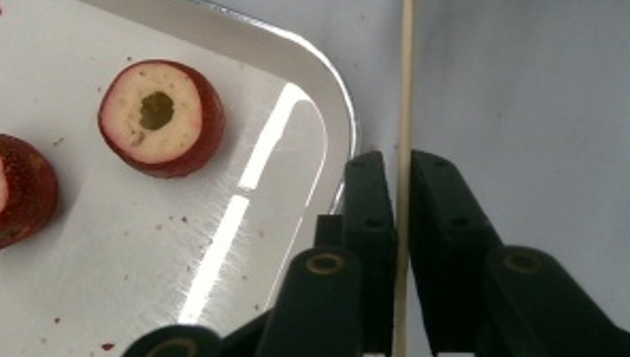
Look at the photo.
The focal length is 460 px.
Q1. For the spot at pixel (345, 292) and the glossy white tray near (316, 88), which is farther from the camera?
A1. glossy white tray near (316, 88)

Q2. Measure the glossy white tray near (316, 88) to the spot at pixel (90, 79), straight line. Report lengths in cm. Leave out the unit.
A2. 6.8

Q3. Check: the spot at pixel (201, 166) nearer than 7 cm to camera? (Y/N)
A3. N

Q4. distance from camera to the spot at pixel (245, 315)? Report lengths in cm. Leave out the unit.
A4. 13.2

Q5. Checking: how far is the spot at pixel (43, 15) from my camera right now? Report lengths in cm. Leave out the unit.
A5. 14.4

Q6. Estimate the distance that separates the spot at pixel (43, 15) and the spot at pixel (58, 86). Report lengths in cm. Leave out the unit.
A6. 2.3

